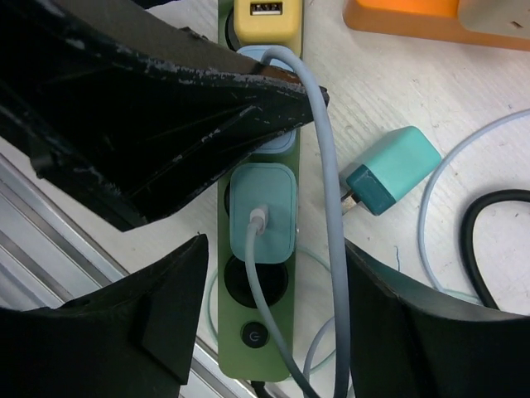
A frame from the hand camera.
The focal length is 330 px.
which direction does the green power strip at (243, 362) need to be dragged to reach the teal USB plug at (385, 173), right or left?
Right
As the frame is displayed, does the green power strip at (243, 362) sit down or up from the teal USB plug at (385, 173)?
Down
